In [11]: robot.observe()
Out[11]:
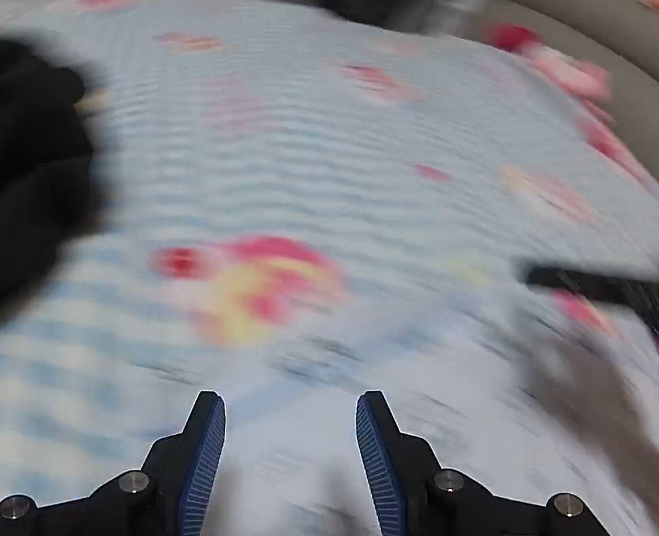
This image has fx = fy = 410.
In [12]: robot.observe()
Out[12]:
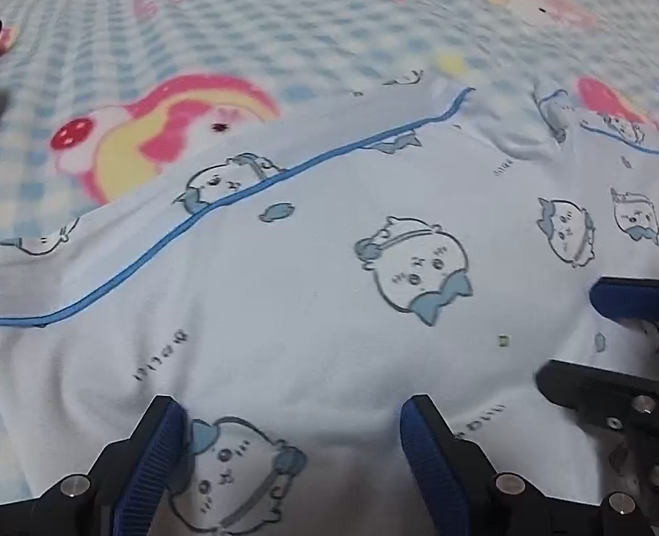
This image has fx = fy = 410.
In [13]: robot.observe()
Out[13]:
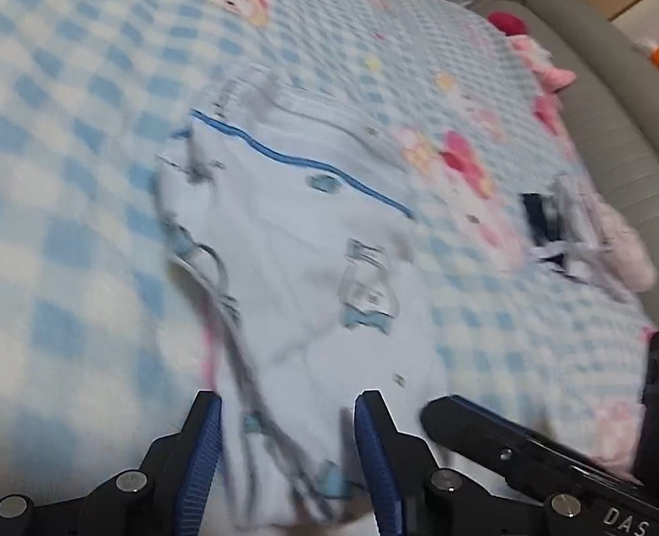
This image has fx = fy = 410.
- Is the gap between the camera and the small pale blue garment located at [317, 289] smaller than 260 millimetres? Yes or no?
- Yes
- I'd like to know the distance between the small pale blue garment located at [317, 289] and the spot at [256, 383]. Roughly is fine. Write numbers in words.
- Forty-one millimetres
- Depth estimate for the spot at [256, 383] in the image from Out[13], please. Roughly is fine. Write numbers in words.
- One hundred fifteen millimetres
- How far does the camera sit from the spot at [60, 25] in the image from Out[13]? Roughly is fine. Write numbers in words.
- One hundred thirty-five millimetres
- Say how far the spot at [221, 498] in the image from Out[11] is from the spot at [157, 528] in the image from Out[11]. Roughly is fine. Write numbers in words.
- One hundred one millimetres
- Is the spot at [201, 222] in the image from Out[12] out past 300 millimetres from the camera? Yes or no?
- No
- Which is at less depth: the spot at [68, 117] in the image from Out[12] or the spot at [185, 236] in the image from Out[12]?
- The spot at [185, 236] in the image from Out[12]
